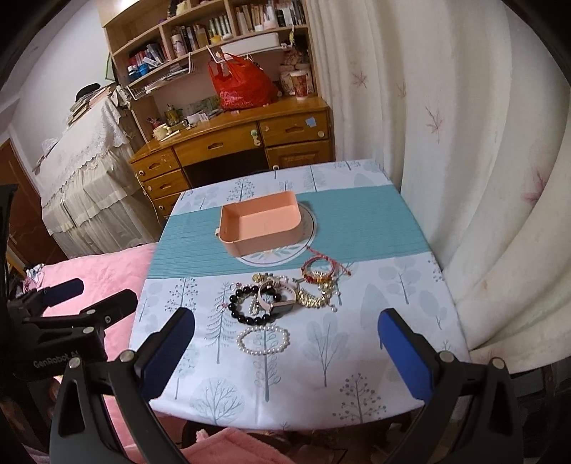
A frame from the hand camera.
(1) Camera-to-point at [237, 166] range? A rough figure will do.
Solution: 1468 mm.
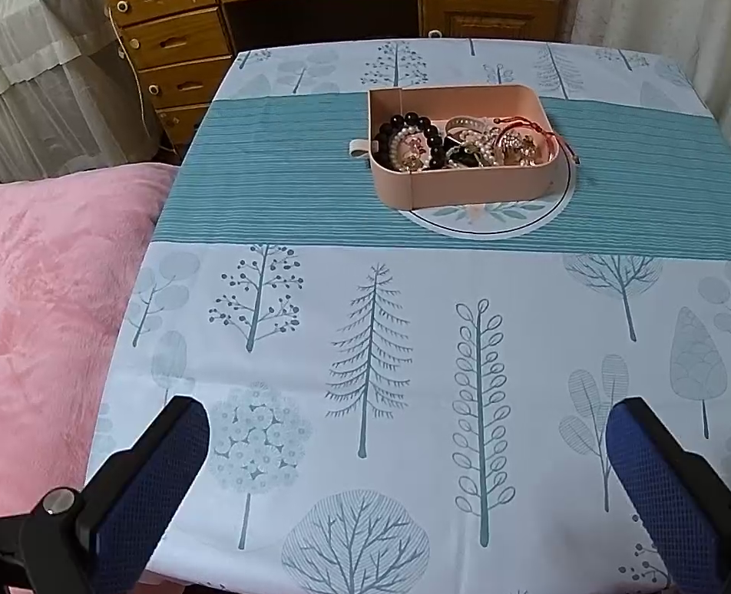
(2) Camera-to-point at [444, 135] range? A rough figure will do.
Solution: 478 mm.
